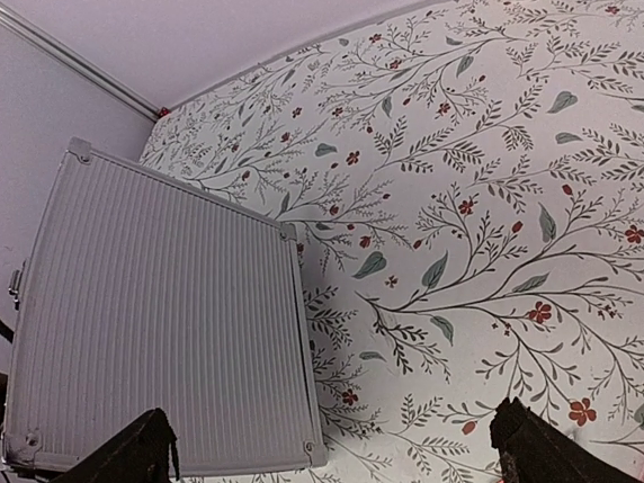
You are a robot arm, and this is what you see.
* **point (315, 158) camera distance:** 43.0cm
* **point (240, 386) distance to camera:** 23.5cm
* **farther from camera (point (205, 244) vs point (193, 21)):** point (193, 21)
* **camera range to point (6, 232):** 61.4cm
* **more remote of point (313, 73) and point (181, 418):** point (313, 73)
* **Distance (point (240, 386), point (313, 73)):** 42.6cm
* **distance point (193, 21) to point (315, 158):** 39.1cm
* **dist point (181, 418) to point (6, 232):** 72.1cm
